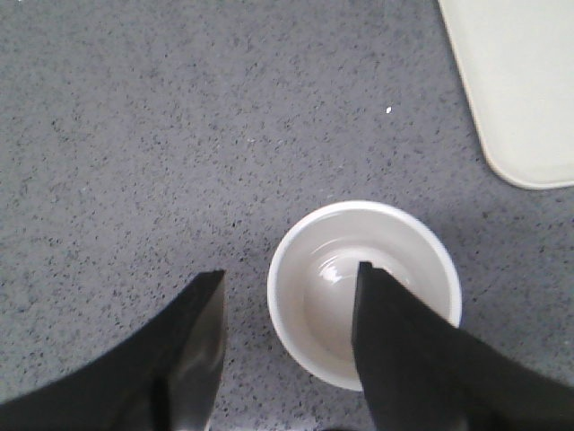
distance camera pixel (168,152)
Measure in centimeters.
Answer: 36.6cm
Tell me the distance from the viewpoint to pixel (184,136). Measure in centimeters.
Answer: 36.9cm
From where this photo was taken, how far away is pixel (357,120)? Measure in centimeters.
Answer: 35.3cm
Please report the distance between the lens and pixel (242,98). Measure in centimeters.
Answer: 37.5cm
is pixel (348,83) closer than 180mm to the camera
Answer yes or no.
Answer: no
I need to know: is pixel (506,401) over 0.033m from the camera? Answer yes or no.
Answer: yes
